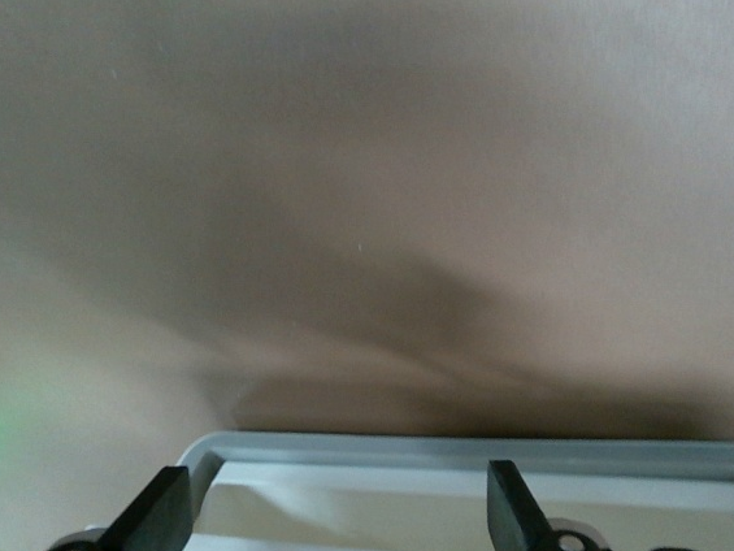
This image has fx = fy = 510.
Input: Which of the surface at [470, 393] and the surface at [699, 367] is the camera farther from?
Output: surface at [470, 393]
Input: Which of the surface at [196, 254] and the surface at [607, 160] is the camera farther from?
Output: surface at [196, 254]
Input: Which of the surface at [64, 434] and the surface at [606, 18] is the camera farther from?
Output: surface at [64, 434]
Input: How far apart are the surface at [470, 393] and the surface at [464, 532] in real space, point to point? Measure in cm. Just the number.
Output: 6.2
